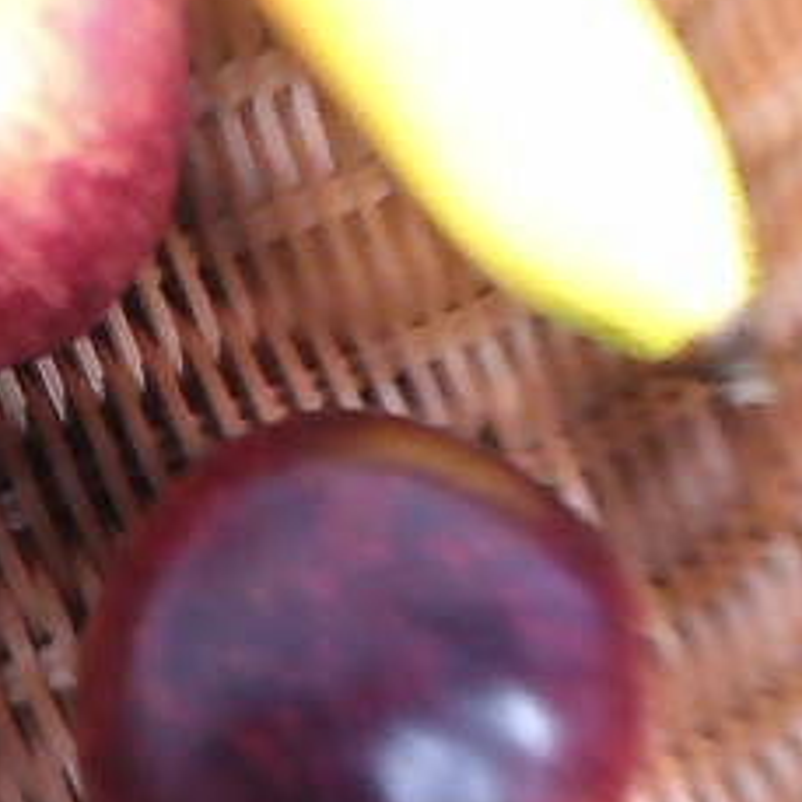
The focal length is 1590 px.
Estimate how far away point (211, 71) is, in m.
0.216
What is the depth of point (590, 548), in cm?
17.3
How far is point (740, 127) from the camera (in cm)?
20.3
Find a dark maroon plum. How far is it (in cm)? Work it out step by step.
Pixel: (365, 653)
Endpoints: (99, 601), (627, 777)
Span in the image = √((627 - 99)² + (777 - 601)²) = 557 px
Real span ≈ 5.7 cm
Depth = focal length · real span / span in the image = 1590 · 5.7 / 557 = 16.3 cm
